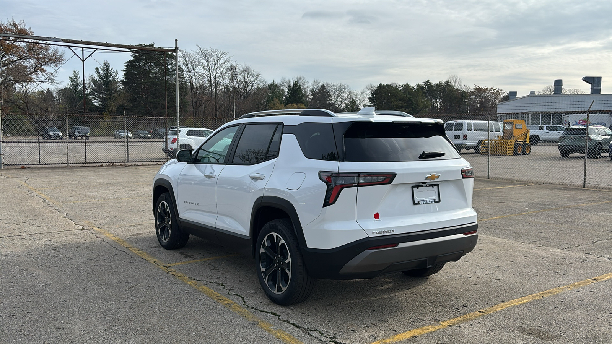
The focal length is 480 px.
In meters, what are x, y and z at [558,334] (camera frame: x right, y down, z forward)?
(1.97, 1.27, 3.72)

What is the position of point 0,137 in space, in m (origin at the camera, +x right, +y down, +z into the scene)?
(-11.70, -1.32, 18.27)

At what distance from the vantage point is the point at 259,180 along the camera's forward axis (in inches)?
178

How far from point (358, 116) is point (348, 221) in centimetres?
102

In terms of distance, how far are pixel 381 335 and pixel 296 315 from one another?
79 cm

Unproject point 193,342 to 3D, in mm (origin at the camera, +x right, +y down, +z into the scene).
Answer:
(-836, 1271, 3553)

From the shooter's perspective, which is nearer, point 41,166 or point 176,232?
point 176,232

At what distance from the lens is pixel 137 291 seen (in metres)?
4.69

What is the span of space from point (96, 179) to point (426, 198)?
1351cm

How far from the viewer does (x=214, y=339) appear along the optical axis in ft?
11.8

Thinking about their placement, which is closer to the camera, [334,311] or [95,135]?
[334,311]

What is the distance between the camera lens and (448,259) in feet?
14.0

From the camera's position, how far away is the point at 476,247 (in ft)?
21.5

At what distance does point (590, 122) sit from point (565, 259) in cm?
4677

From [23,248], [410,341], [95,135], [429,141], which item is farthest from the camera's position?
[95,135]

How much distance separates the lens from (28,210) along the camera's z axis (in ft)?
31.0

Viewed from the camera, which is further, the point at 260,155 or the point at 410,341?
the point at 260,155

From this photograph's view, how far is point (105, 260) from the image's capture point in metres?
5.87

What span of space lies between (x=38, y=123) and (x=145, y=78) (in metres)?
38.6

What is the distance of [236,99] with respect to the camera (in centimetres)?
7988

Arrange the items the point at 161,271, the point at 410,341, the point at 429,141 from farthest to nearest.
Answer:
the point at 161,271, the point at 429,141, the point at 410,341

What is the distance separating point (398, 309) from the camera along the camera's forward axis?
14.0ft

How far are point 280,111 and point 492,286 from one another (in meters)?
2.84
